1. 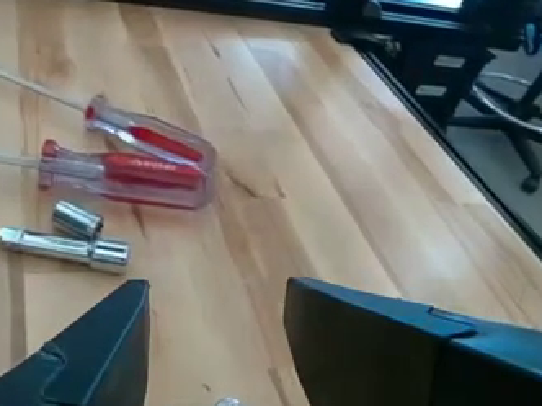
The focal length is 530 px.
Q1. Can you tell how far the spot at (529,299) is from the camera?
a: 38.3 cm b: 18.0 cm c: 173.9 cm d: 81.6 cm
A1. a: 38.3 cm

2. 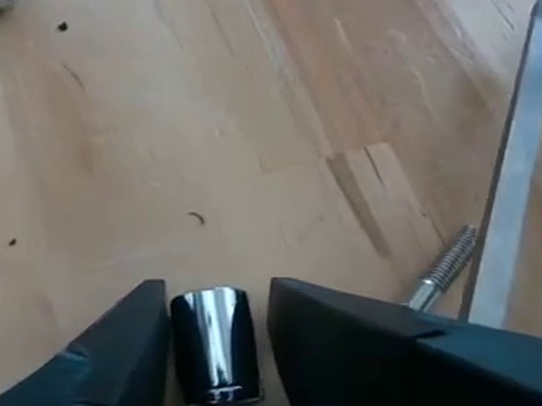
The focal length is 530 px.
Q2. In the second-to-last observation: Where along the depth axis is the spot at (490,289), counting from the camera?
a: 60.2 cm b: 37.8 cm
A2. b: 37.8 cm

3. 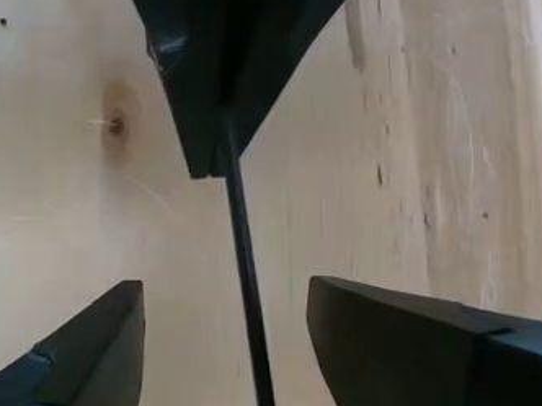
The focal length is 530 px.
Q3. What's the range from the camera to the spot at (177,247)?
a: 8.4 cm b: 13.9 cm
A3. b: 13.9 cm

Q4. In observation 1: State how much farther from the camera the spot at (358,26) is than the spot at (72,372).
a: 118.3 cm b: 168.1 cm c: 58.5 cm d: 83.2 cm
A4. c: 58.5 cm

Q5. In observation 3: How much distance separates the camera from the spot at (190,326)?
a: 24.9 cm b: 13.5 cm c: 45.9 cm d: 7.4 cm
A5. b: 13.5 cm

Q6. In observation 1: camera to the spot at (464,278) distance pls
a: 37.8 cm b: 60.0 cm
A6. a: 37.8 cm

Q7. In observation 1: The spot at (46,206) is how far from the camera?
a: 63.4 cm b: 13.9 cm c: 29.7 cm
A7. c: 29.7 cm

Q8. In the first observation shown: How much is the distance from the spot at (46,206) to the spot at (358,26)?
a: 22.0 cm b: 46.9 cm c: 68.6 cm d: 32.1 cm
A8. b: 46.9 cm

